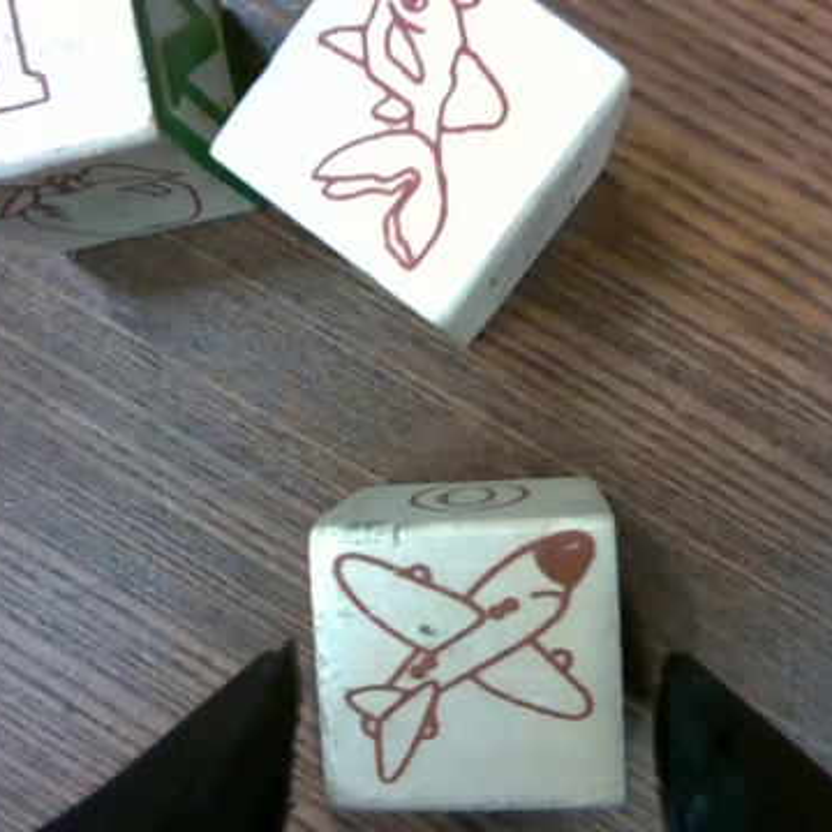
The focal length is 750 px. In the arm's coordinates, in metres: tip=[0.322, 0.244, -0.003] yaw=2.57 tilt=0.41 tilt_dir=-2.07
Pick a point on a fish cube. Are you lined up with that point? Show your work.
Fish cube: pixel (421, 128)
Going straight down, the gripper lands at: (476, 688)
Offset right in the image ≈ -0.005 m
Offset up in the image ≈ 0.062 m
Image right, in the arm's axes = (cos(yaw), sin(yaw)) = (cos(2.57), sin(2.57)) = (-0.841, 0.541)
Image up, in the arm's axes = (-sin(yaw), cos(yaw)) = (-0.541, -0.841)
Move = offset right × image right + offset up × image up = -0.005 × (-0.841, 0.541) + 0.062 × (-0.541, -0.841) = (-0.029, -0.055) m
Goal = tip + move = (0.322, 0.244) + (-0.029, -0.055) = (0.293, 0.189) m
Length of the move = √((-0.029)² + (-0.055)²) = 0.062 m
Lined up (within 0.02 m)? 0.062 ≥ 0.02, so no
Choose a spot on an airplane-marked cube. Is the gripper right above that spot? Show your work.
Airplane-marked cube: pixel (463, 567)
Going straight down, the gripper lands at: (476, 688)
Offset right in the image ≈ -0.001 m
Offset up in the image ≈ 0.020 m
Image right, in the arm's axes = (cos(yaw), sin(yaw)) = (cos(2.57), sin(2.57)) = (-0.841, 0.541)
Image up, in the arm's axes = (-sin(yaw), cos(yaw)) = (-0.541, -0.841)
Move = offset right × image right + offset up × image up = -0.001 × (-0.841, 0.541) + 0.020 × (-0.541, -0.841) = (-0.010, -0.017) m
Goal = tip + move = (0.322, 0.244) + (-0.010, -0.017) = (0.312, 0.227) m
Length of the move = √((-0.010)² + (-0.017)²) = 0.01972 m
Lined up (within 0.02 m)? 0.01972 < 0.02, so yes
